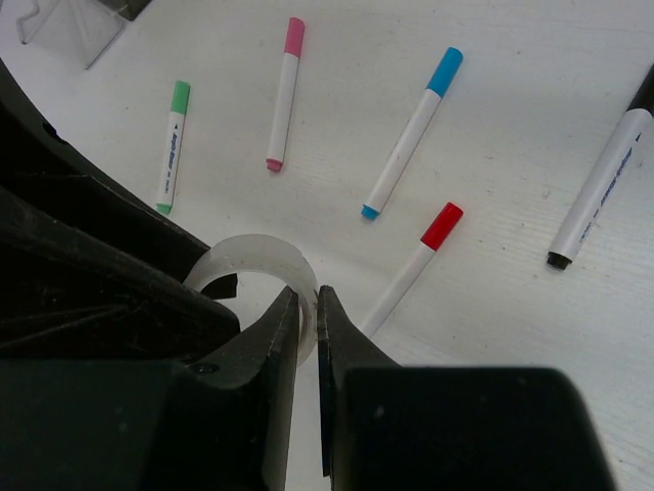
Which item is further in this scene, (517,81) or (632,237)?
(517,81)

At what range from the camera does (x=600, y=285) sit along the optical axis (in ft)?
0.710

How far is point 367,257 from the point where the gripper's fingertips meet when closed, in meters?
0.134

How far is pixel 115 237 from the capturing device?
0.135m

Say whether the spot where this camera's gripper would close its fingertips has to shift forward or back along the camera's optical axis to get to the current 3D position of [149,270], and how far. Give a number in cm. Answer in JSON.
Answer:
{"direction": "back", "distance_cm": 3.8}

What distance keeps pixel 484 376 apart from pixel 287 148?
30.2 centimetres

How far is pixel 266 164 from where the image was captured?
12.82 inches

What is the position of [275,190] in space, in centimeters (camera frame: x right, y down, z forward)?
(-4.1, -4.8, 31.9)

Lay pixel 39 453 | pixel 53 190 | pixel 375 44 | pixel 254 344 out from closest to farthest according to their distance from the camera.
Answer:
pixel 39 453
pixel 254 344
pixel 53 190
pixel 375 44

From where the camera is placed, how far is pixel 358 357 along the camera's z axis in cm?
8.3

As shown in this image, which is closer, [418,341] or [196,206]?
[418,341]

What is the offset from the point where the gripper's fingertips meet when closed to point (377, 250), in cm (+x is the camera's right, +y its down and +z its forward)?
(4.1, -1.8, 12.6)

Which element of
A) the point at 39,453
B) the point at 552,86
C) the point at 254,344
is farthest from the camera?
the point at 552,86

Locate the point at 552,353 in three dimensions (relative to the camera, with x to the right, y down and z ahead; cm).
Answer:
(12.7, 5.7, 22.3)

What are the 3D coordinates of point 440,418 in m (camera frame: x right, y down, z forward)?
(0.009, 0.013, 0.031)

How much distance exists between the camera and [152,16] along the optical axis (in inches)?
16.10

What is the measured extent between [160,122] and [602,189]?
0.368 metres

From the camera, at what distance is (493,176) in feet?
0.810

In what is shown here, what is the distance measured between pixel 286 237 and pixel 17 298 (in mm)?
216

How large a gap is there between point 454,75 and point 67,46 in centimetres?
39.9

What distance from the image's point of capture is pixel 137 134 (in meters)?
0.401

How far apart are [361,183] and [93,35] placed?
1.144 ft

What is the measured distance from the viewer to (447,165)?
0.853 ft

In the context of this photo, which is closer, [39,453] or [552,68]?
[39,453]

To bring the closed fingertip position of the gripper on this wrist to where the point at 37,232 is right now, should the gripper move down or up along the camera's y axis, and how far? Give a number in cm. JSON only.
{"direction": "up", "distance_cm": 2.1}

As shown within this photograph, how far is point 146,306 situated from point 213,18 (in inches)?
13.79

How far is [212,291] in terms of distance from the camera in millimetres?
151
